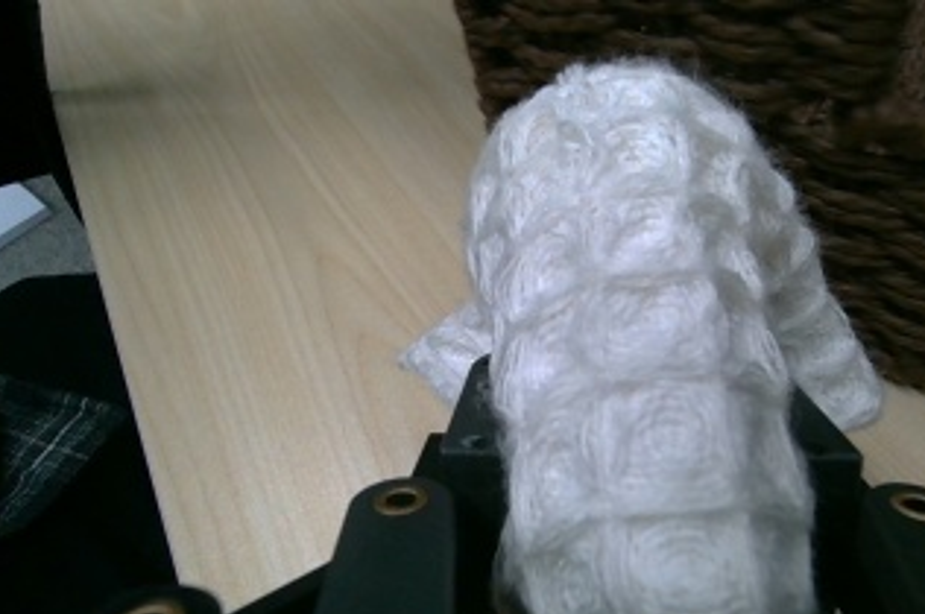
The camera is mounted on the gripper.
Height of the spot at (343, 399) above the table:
0.0 centimeters
